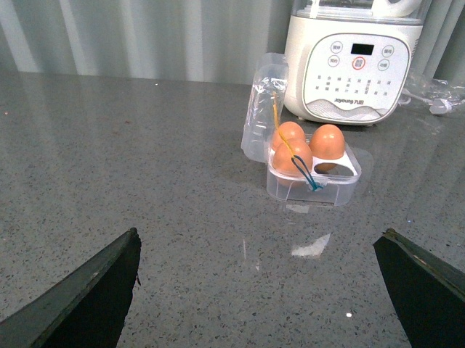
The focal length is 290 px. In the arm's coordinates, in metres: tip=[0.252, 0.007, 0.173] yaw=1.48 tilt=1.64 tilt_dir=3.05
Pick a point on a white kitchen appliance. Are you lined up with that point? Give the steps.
White kitchen appliance: at (351, 47)
Going straight down, the gripper lands: below the image
Offset right in the image ≈ 0.168 m
Offset up in the image ≈ 0.383 m
Image right, in the arm's axes = (cos(yaw), sin(yaw)) = (cos(1.48), sin(1.48)) = (0.091, 0.996)
Image up, in the arm's axes = (-sin(yaw), cos(yaw)) = (-0.996, 0.091)
Move = offset right × image right + offset up × image up = 0.168 × (0.091, 0.996) + 0.383 × (-0.996, 0.091) = (-0.366, 0.202) m
New position = tip + move = (0.252, 0.007) + (-0.366, 0.202) = (-0.114, 0.209) m
Length of the move = √((-0.366)² + 0.202²) = 0.418 m
Lined up (within 0.02 m)? 0.418 ≥ 0.02, so no
